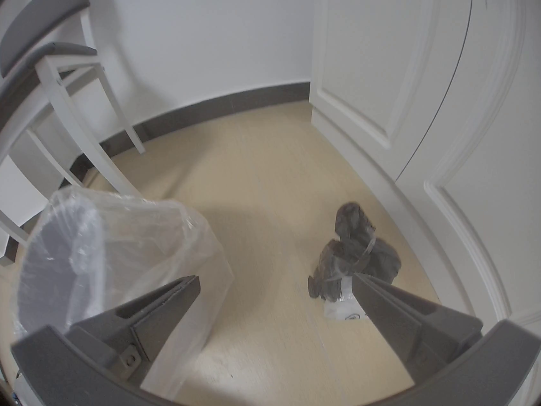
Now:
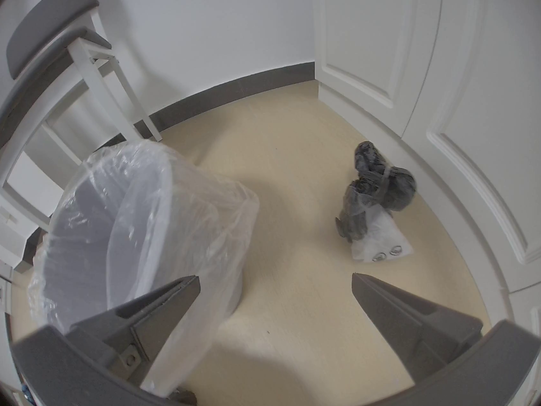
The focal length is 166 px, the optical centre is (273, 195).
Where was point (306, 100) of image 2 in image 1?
[298, 123]
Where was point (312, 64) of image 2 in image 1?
[308, 85]
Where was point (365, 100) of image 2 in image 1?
[359, 134]
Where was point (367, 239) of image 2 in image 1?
[341, 302]
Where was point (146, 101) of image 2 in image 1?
[131, 111]
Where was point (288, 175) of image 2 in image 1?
[268, 212]
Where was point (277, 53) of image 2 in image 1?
[272, 69]
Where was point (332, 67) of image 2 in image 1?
[328, 92]
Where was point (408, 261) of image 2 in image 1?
hidden
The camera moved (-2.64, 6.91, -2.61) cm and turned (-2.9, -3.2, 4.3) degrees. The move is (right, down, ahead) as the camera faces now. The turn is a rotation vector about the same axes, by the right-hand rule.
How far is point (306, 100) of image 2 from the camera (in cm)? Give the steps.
Match in image 1: (298, 123)
Lens distortion: too large to triangulate
Estimated depth ≈ 60.8 cm
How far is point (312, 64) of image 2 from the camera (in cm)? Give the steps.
Match in image 1: (308, 85)
Lens distortion: too large to triangulate
Estimated depth ≈ 66.1 cm
